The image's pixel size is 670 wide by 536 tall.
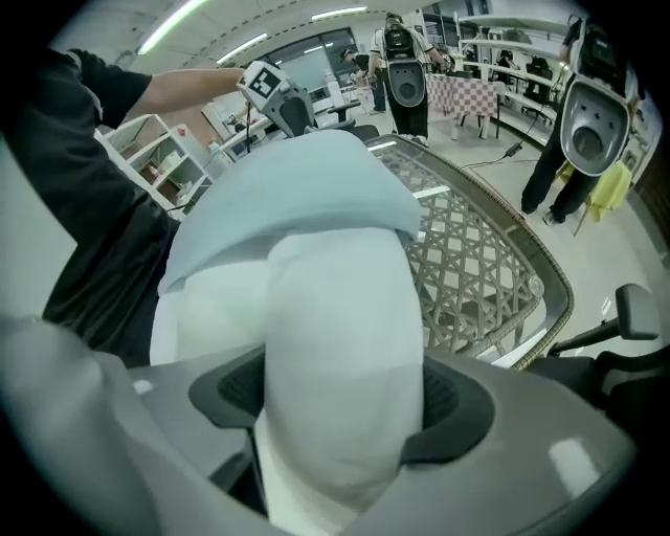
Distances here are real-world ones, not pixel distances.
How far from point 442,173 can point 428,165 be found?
0.043 metres

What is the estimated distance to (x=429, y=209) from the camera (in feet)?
0.832

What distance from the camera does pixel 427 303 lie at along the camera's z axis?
18.8 centimetres

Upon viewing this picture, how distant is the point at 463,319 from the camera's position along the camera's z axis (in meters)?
0.162

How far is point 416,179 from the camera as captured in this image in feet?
0.983

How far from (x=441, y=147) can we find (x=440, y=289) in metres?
2.143

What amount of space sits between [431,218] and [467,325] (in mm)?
181

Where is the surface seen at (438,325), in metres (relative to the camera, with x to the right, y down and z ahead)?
(0.131, 0.072, 0.172)

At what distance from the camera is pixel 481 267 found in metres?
0.181

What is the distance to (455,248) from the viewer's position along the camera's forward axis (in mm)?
206

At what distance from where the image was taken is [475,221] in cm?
21.2

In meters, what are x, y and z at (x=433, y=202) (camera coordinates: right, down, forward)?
(0.189, -0.124, 0.258)

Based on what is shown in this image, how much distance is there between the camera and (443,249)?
8.37 inches

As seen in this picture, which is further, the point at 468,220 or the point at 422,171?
the point at 422,171

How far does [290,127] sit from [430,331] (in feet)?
3.596
